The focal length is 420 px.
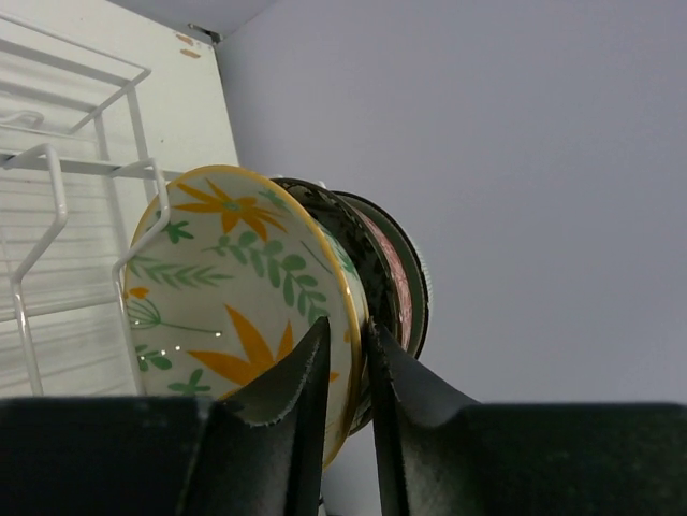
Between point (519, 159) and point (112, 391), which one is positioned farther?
point (519, 159)

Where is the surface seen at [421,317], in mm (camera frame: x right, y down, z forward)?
(31, 24, 192)

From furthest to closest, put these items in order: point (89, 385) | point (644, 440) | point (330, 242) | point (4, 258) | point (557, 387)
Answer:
point (557, 387) > point (89, 385) > point (4, 258) > point (330, 242) > point (644, 440)

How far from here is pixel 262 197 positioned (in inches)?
6.21

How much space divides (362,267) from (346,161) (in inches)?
16.03

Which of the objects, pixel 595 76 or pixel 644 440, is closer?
pixel 644 440

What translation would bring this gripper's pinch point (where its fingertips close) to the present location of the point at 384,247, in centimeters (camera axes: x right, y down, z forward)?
(1.5, -2.5, 2.8)

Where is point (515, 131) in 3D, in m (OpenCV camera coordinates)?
(0.177, -0.144, 0.454)

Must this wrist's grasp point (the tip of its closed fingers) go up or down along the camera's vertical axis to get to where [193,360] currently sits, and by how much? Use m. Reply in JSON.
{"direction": "down", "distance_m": 0.026}

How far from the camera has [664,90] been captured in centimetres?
38.7

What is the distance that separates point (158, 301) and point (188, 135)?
1.302 feet

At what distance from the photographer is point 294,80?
0.586m

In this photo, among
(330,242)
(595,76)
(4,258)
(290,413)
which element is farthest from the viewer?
(595,76)

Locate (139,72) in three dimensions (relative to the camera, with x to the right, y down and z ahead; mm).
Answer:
(-247, -222, 483)

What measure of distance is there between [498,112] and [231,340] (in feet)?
1.303

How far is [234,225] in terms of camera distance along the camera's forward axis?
179 mm

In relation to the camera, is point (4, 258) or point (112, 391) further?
point (112, 391)

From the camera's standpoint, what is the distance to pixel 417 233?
0.518 metres

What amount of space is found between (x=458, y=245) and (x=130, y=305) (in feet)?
1.259

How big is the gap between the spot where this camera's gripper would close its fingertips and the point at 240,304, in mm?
68

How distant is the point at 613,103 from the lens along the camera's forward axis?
0.408m

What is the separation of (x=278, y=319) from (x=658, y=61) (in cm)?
43.1

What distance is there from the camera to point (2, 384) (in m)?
0.320

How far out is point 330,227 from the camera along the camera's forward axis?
0.179 meters

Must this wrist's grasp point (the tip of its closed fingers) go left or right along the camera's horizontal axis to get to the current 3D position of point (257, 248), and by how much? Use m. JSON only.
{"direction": "left", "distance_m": 0.040}

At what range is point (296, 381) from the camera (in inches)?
3.43

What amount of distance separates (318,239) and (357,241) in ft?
0.123
